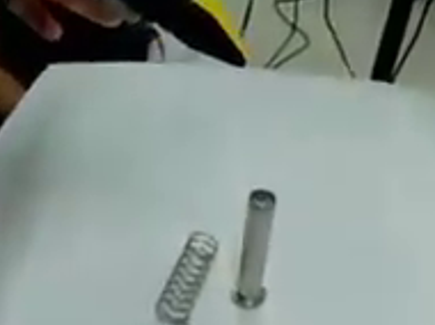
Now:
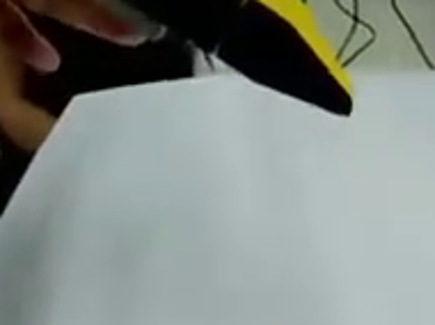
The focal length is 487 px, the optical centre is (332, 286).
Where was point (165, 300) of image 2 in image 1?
[96, 201]
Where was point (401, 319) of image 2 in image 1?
[238, 225]
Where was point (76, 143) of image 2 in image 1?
[50, 103]
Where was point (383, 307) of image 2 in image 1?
[229, 218]
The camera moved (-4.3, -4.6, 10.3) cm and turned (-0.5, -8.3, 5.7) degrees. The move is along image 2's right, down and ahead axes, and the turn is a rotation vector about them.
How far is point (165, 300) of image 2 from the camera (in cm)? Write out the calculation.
Match in image 1: (96, 201)
Lens distortion: too large to triangulate
Depth by eye ≈ 17.7 cm
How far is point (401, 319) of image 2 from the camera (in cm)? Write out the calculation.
Match in image 1: (238, 225)
Lens distortion: small
Corrected for the turn = (238, 225) rotated by (0.5, 8.3, -5.7) degrees = (304, 228)
Parallax in x = 304 − 401 = -97 px
Pixels from centre = 304 − 332 = -28 px
Depth = (focal length × move right − pixels from centre × move ahead) ÷ parallax = (487 × (-4.3) − (-28) × 10.3) ÷ (-97) = (-2094.1 − (-288.4)) ÷ (-97) = -1805.7 ÷ (-97) = 18.6 cm
